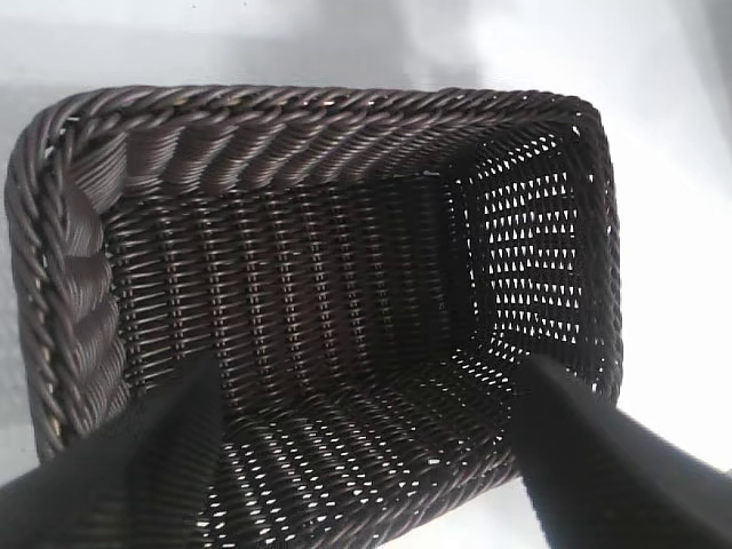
(1) Can you tell how far the spot at (706,339) is from the camera?
Solution: 0.566m
(2) distance from the spot at (403,375) to the spot at (164,275)?
Solution: 0.150m
(3) how far away is the spot at (689,300) from the camera in this shot
Solution: 0.550m
(4) What distance separates the spot at (579,455) from the camera?
Solution: 0.096m
(5) From the spot at (689,300), how far is the spot at (706,339)?
Solution: 0.048m
(6) What is the true 3D distance from the spot at (579,455) to the spot at (129,321)?
Solution: 0.241m
(7) Find the difference in distance from the camera, the spot at (370,79) versus the spot at (129,321).
Solution: 0.084m
